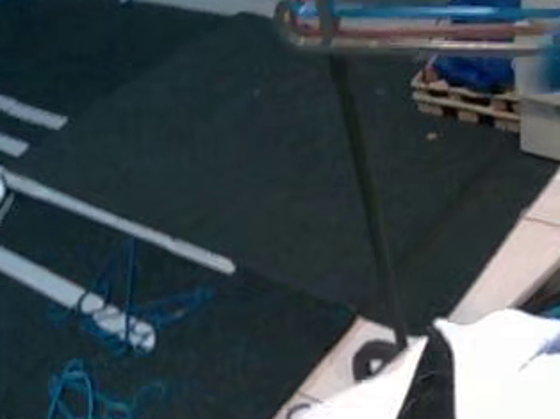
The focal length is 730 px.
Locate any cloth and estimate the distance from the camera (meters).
(534,418), 0.07 m
